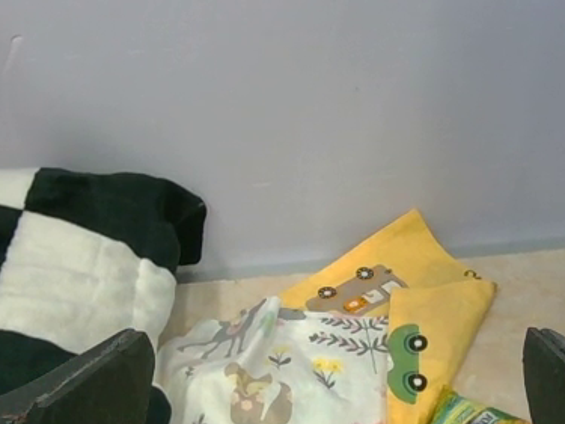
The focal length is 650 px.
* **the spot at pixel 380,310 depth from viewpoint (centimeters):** 63.9
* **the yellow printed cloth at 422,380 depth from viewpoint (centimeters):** 55.2
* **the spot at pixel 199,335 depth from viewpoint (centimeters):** 62.6
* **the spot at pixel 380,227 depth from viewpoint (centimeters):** 72.1
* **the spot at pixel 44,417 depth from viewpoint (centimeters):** 9.6
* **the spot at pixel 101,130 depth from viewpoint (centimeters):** 62.9
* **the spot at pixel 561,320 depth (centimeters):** 62.2
